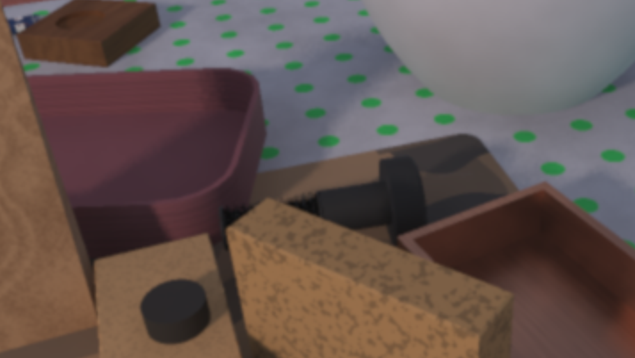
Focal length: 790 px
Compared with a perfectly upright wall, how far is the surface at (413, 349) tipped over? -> approx. 0°
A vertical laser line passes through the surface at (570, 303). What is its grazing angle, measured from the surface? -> approx. 90°
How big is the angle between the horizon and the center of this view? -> approx. 33°
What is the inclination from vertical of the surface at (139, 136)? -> approx. 90°
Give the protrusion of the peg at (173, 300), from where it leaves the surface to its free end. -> approx. 10 millimeters
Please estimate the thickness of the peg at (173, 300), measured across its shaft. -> approx. 23 millimeters
